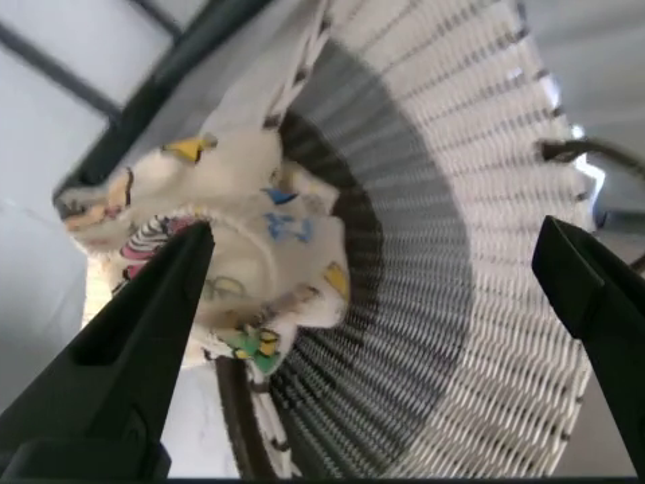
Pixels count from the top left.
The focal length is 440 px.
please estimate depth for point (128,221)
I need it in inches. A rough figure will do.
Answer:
I'd say 7 in.
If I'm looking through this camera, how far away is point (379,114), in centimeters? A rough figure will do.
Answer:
Roughly 47 cm.
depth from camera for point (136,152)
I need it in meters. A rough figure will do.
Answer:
The camera is 0.59 m from point (136,152).
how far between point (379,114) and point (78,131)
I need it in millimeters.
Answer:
The distance is about 380 mm.
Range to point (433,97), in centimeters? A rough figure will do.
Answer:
Point (433,97) sits about 41 cm away.
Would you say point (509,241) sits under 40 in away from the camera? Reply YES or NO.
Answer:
YES
